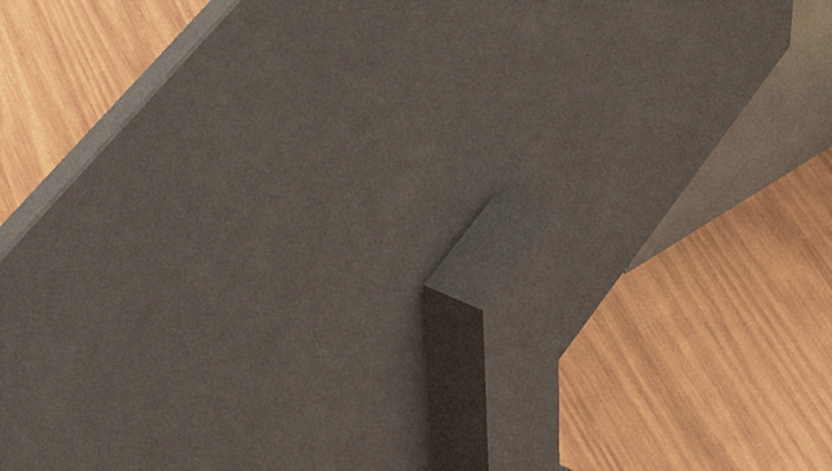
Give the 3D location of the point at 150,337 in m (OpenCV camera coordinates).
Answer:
(-0.081, 0.031, 0.904)

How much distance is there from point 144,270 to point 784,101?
0.63 meters

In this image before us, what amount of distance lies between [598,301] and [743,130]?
0.698ft

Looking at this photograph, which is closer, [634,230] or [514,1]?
[514,1]

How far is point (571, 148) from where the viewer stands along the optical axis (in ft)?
3.82

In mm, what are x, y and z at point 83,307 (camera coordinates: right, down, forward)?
(-96, 21, 859)

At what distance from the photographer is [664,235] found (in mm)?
1453

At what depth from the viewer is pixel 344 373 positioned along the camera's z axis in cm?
104.7

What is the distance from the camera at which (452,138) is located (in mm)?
1055

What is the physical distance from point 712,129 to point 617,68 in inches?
5.74

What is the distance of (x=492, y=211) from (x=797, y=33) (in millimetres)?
366

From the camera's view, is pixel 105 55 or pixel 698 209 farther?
pixel 105 55

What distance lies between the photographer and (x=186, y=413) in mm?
946

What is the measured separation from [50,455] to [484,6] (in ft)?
0.83

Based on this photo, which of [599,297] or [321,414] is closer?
[321,414]

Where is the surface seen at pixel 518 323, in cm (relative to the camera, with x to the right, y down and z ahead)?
(3.8, 3.3, 110.6)

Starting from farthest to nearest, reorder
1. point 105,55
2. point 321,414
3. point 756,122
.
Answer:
point 105,55, point 756,122, point 321,414

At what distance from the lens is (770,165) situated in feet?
4.85

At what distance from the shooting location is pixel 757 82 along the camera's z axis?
1.34 metres

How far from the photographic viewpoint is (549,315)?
1133 millimetres

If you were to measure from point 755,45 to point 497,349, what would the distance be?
0.29 m

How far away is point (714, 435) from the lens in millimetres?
1381

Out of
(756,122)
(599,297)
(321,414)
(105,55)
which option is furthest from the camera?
(105,55)
